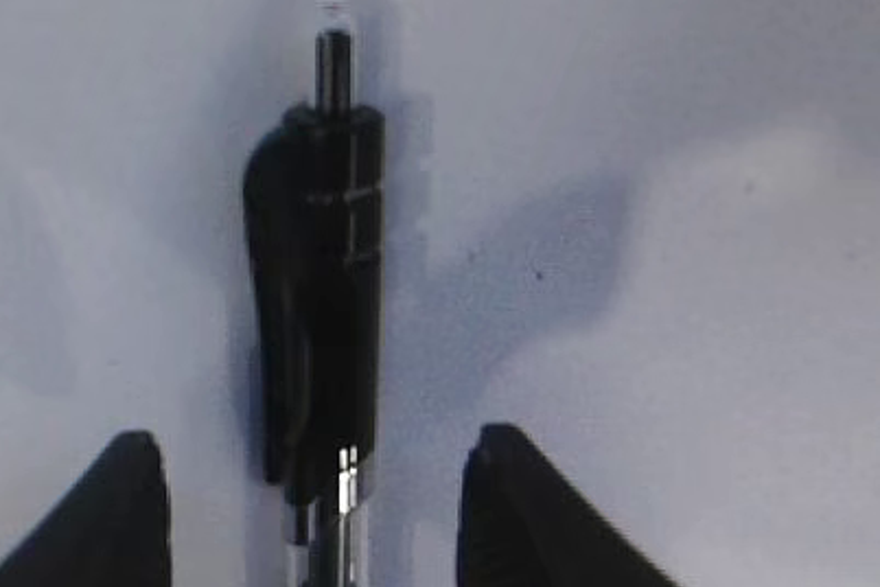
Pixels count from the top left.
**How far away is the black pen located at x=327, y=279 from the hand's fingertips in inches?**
0.8 in

